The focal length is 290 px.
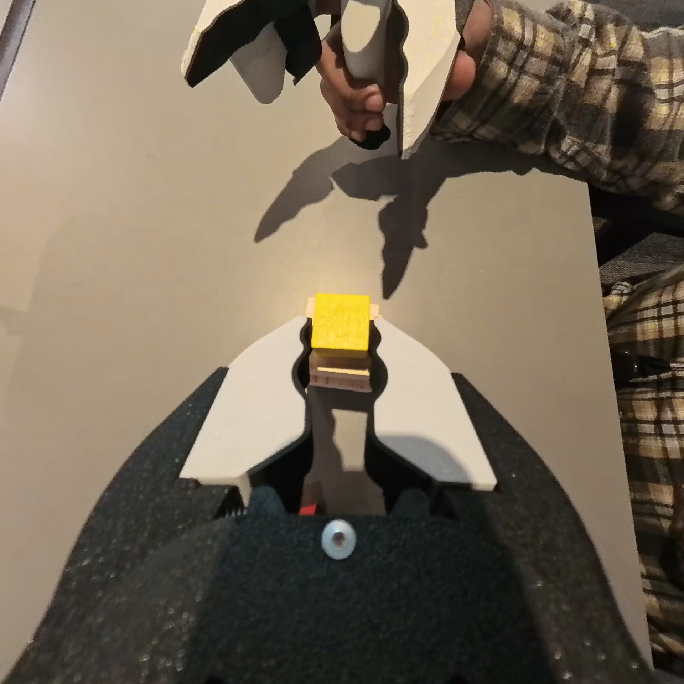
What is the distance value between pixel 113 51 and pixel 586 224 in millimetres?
502

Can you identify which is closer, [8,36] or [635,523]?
[635,523]

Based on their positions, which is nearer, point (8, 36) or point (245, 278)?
point (245, 278)

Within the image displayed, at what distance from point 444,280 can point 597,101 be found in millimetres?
178

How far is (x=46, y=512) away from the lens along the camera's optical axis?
21.4 centimetres

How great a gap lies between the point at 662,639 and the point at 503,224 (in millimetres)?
399

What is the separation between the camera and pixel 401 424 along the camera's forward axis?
75 millimetres

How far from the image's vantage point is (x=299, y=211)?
264mm

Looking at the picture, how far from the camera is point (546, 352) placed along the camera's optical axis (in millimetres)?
237

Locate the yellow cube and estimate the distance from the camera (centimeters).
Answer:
[340,325], 12.4 centimeters

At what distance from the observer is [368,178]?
0.270 m

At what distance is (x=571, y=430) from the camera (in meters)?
0.225

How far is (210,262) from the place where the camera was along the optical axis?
0.833ft

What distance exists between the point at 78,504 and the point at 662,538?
46.9 cm

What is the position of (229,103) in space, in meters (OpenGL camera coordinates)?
(-0.113, 0.239, -0.287)

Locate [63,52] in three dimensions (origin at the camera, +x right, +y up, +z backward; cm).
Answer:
(-29.0, 30.2, -29.9)

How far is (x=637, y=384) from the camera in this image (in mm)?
261

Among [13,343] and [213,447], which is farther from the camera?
[13,343]
